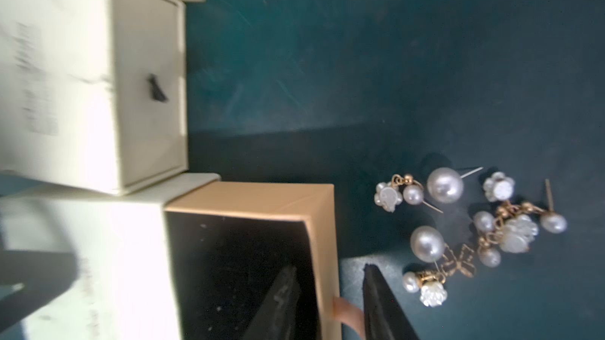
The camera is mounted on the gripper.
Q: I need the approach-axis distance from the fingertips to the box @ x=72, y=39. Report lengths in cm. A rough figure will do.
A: 4 cm.
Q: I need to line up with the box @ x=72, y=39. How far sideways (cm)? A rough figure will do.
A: Left by 10 cm.
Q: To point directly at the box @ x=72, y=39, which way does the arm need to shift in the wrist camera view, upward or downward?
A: Up.
